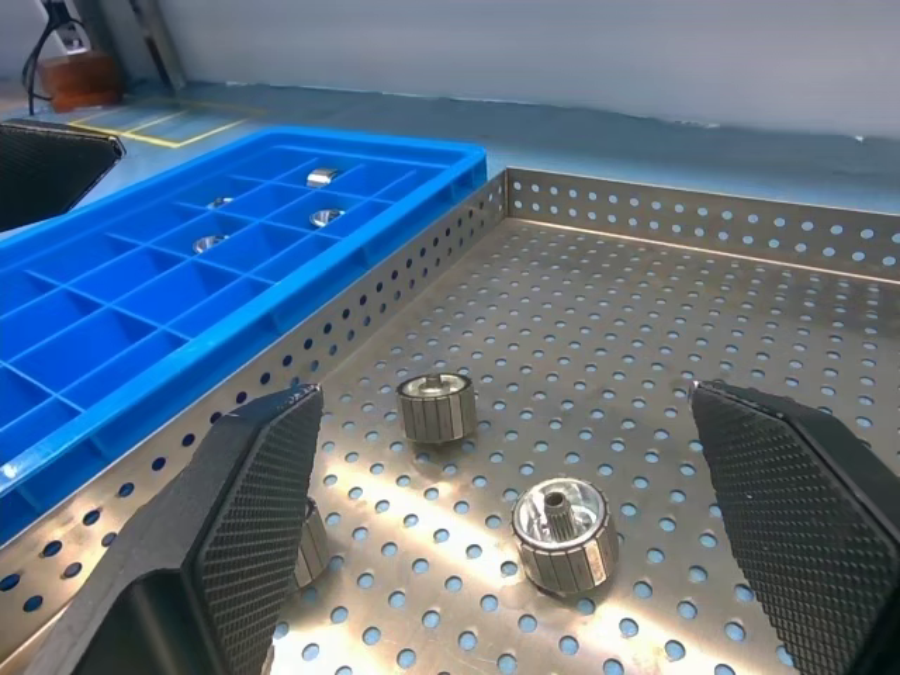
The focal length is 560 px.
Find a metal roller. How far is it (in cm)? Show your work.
Position in the image: (439, 400)
Opposite edges: (401, 412), (475, 403)
Size in the image = sqrt((475 - 401)^2 + (412 - 403)^2) = 75 px
Real size: about 3.5 cm
Depth = focal length * real size / size in the image = 560 * 3.5 / 75 = 26.1 cm
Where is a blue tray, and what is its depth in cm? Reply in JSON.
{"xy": [123, 322], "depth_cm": 32.9}
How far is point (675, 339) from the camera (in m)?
0.315
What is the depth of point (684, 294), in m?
0.350
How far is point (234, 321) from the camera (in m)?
0.269
